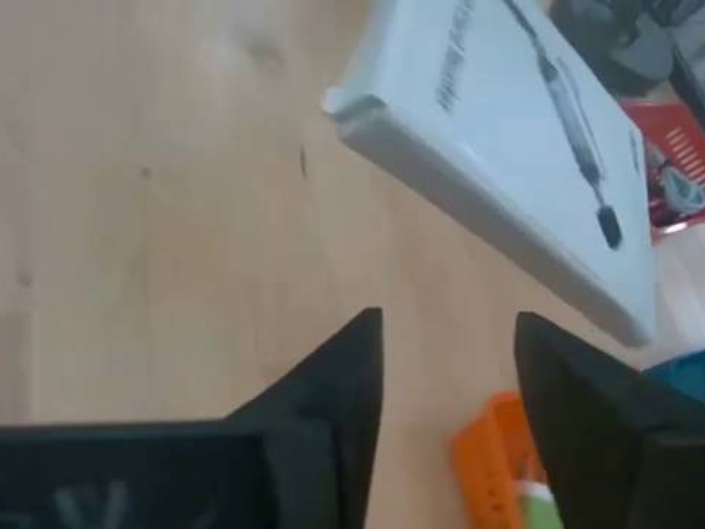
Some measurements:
Q: Quick one: fingertip distance to the red basket at 664,119?
(A) 86.7cm (B) 179.4cm (C) 41.9cm (D) 20.2cm
A: (C)
Q: Would moving the gripper 3cm in its pointing direction leave it still before the box at 469,103?
(A) No (B) Yes
A: (A)
Q: Using the camera on my hand, how far up or down is the box at 469,103 from where I point?
(A) up 5.2cm (B) down 5.2cm
A: (A)
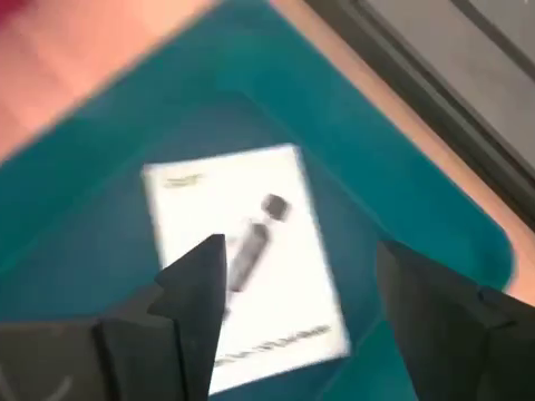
Q: Quick one: fingertip distance to the blue bin at 32,251?
(A) 8.8cm (B) 15.3cm
A: (B)
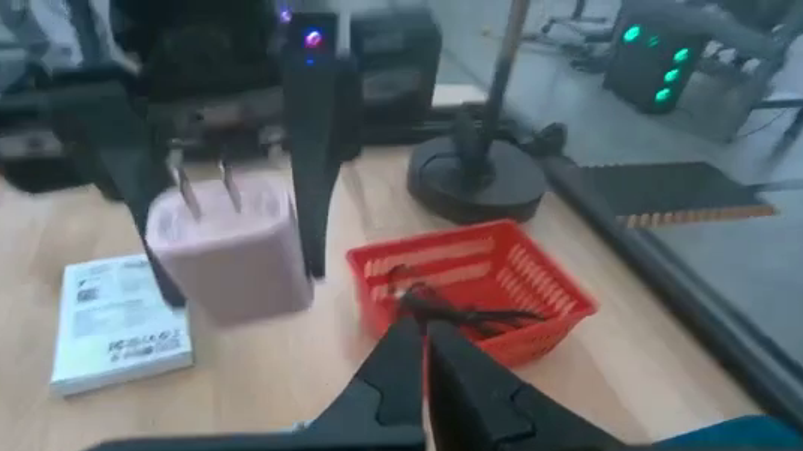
Q: Quick one: fingertip distance to the red basket at 483,262?
(A) 32.3cm (B) 67.8cm (C) 142.3cm
A: (A)
